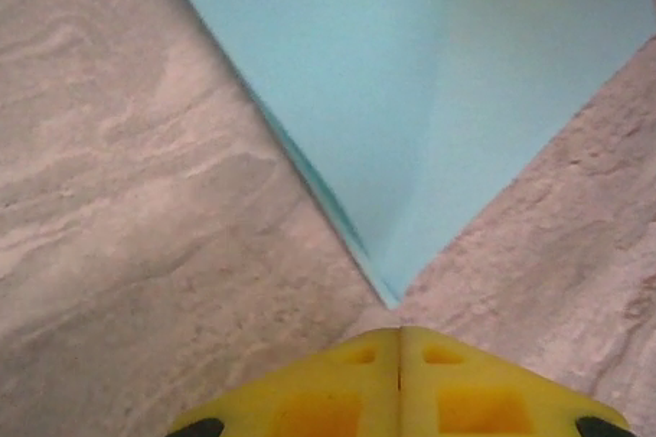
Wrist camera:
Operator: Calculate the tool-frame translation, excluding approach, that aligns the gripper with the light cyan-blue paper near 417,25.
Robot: Right: 0.4 cm, up: 4.8 cm.
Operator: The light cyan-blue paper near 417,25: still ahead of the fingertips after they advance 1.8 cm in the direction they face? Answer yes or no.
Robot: Yes.
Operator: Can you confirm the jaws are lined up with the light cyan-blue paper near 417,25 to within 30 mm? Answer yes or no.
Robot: No.
